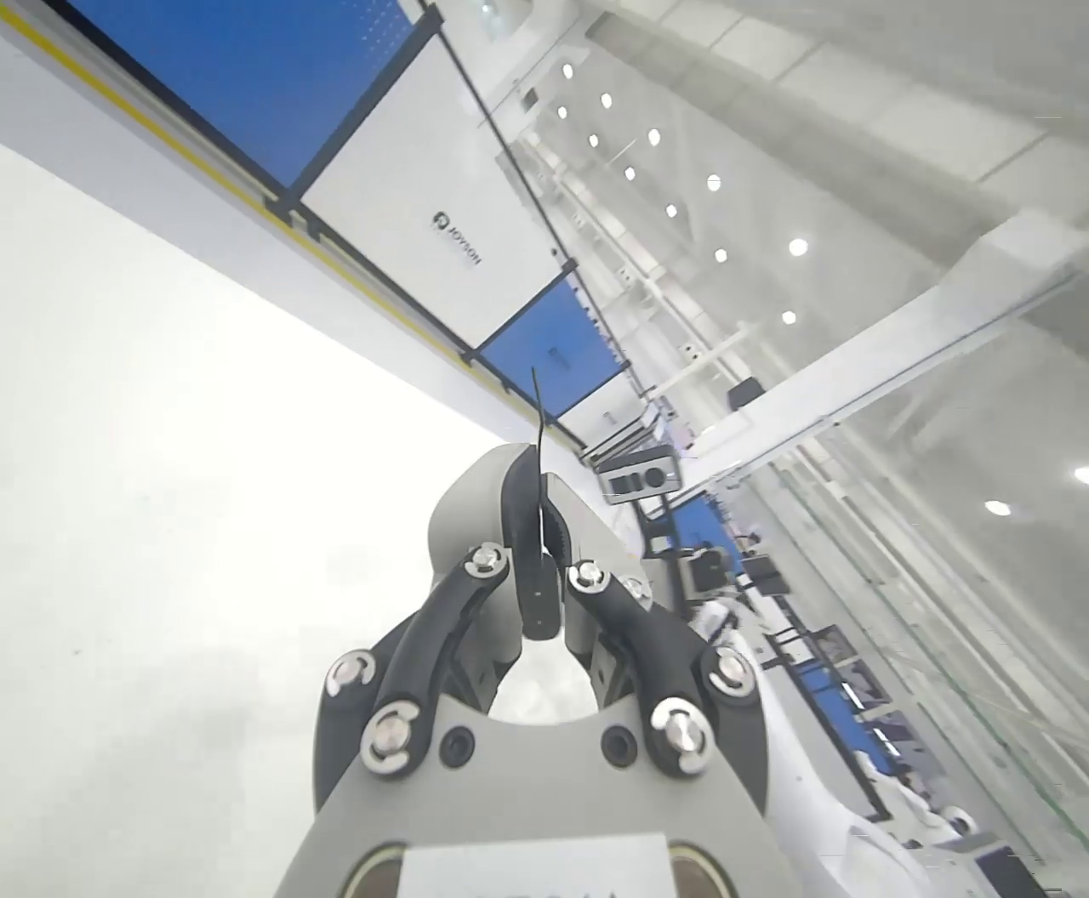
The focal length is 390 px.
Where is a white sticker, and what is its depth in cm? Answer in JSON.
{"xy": [610, 865], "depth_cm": 4.8}
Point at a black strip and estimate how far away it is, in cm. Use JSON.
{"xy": [568, 266], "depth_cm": 243.9}
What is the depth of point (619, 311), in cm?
502.8
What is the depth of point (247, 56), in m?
1.449
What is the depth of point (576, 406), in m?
3.636
